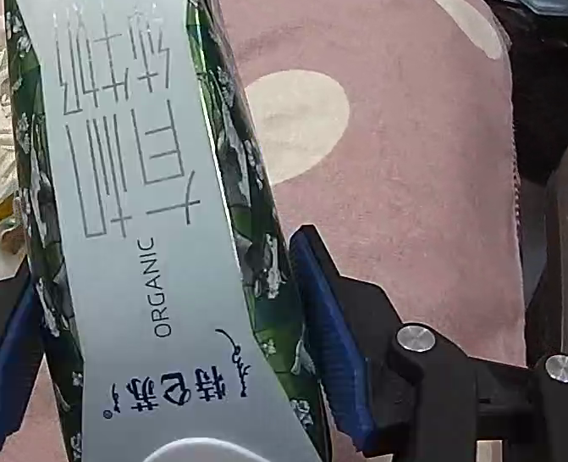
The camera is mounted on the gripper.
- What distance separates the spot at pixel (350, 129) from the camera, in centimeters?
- approx. 22.6 cm
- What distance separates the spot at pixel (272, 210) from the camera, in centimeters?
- approx. 9.4 cm
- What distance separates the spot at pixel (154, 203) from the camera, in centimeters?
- approx. 8.4 cm
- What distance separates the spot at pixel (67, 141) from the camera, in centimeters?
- approx. 8.3 cm
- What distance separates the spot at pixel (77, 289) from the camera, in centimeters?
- approx. 8.2 cm
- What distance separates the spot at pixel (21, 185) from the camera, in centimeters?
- approx. 8.8 cm
